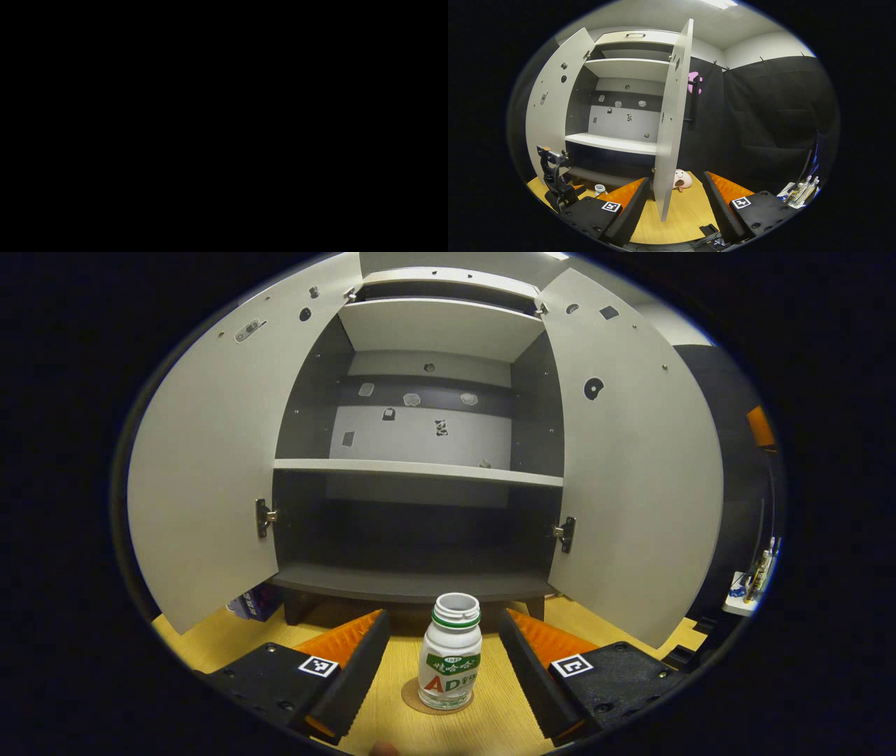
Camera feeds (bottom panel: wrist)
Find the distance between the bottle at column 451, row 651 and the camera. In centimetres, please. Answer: approximately 14.7 cm
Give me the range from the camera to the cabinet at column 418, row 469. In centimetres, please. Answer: approximately 29.1 cm
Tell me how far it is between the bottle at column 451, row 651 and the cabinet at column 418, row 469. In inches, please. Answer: approximately 9.5 in
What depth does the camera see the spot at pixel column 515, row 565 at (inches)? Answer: approximately 16.6 in
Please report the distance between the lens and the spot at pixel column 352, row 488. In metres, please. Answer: approximately 0.519 m
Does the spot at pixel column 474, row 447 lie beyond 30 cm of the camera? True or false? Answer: true
